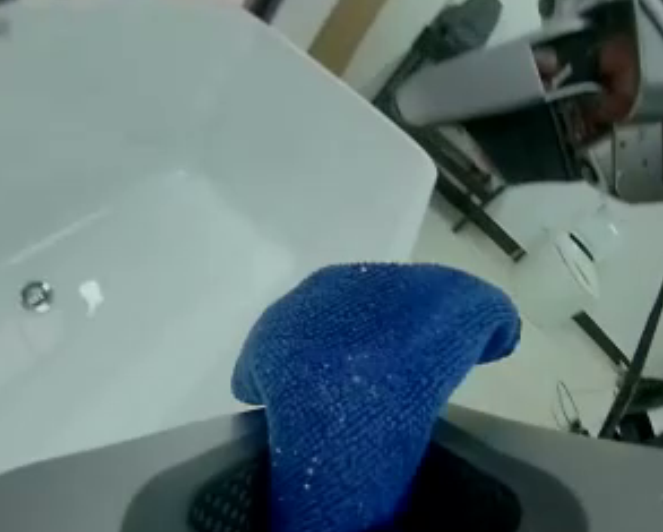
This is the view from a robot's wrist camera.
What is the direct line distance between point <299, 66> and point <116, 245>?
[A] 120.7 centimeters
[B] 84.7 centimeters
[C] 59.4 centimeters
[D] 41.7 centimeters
C
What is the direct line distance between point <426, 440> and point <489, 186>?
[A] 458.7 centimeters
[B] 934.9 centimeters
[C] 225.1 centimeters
C
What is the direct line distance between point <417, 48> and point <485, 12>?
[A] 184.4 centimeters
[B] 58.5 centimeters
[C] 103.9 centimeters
B
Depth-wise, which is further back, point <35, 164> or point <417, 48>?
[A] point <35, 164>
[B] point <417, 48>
B
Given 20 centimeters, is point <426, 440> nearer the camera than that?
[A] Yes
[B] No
A
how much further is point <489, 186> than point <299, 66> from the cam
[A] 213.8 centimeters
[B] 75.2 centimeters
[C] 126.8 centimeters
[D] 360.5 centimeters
C
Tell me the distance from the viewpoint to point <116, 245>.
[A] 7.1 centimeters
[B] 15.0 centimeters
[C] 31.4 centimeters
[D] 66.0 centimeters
D
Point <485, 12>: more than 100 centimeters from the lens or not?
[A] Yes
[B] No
A
